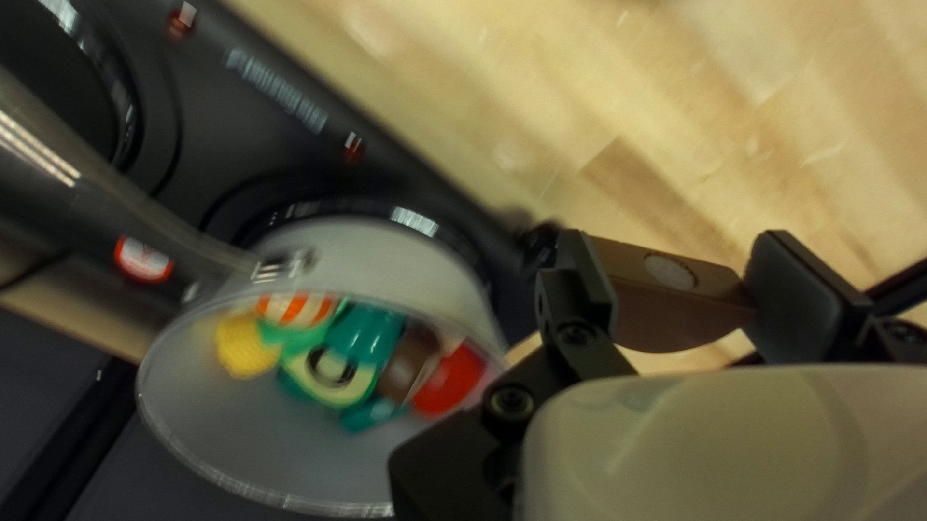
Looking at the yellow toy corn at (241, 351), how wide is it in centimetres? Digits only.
3.8

